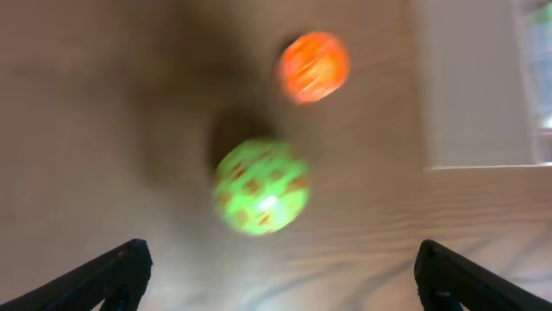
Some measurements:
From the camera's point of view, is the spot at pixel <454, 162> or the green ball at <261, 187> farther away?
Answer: spot at pixel <454, 162>
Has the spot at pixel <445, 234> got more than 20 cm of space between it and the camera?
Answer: Yes.
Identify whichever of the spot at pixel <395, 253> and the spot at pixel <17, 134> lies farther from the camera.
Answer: spot at pixel <395, 253>
